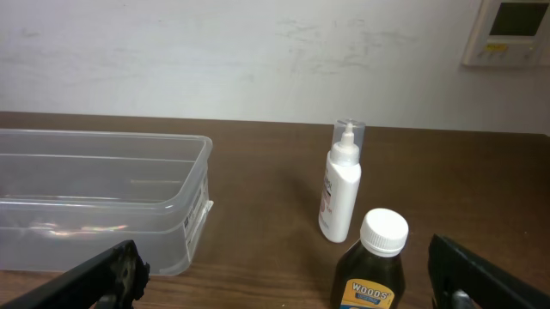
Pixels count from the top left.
<question>Is the container at pixel <101, 188> left or right of the gripper, and by how much? A rough figure will do.</question>
<answer>left by 23 centimetres</answer>
<question>How far are you from the bottle at pixel <342, 172>? Measure from the fingertips. A rough figure will do.</question>
<answer>20 centimetres</answer>
